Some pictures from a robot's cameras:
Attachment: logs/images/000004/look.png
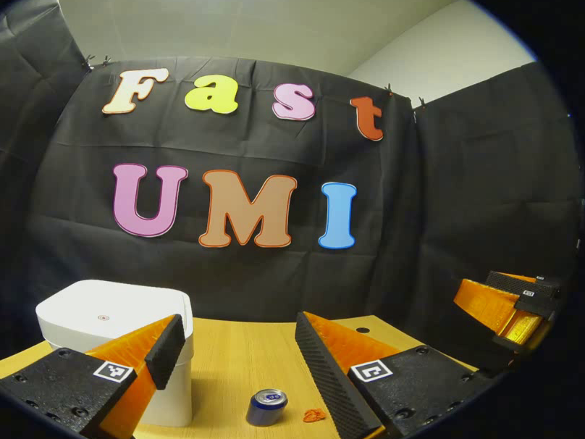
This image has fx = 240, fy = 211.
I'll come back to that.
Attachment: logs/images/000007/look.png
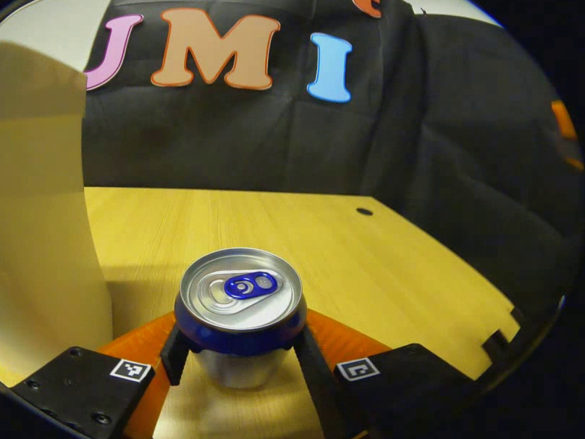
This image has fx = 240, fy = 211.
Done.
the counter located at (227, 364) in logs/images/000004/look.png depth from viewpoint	45.5 centimetres.
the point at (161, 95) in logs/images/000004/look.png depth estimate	69.4 centimetres.
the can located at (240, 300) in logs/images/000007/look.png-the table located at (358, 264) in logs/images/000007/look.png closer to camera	The can.
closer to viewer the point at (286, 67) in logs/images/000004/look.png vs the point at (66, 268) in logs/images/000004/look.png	The point at (66, 268) in logs/images/000004/look.png.
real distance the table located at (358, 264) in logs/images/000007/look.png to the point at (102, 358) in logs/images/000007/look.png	41.5 centimetres.
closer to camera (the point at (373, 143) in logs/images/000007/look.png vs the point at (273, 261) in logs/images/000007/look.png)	The point at (273, 261) in logs/images/000007/look.png.
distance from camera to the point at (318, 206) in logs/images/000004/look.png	85.5 centimetres.
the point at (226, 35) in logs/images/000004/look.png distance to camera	126.9 centimetres.
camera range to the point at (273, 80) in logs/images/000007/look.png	53.8 centimetres.
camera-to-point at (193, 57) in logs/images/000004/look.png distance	74.5 centimetres.
